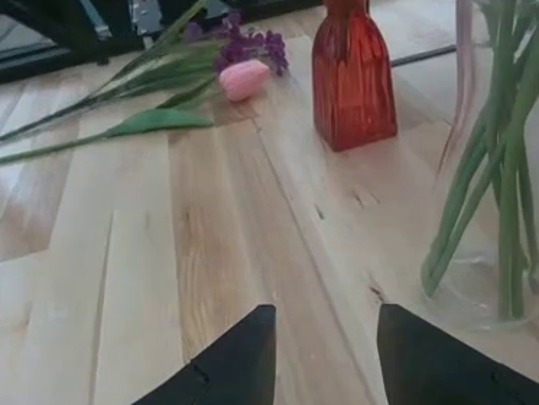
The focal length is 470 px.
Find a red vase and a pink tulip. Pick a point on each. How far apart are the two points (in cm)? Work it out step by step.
Red vase: at (354, 93), depth ≈ 32.9 cm
Pink tulip: at (242, 78), depth ≈ 43.5 cm
Gap in the image plane ≈ 10.0 cm
Depth gap = 43.5 − 32.9 = 10.6 cm
Distance = √(gap in the image plane² + depth gap²) = √(10.0² + 10.6²) = 14.6 cm
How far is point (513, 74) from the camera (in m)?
0.153
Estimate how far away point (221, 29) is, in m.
0.533
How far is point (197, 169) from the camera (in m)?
0.363
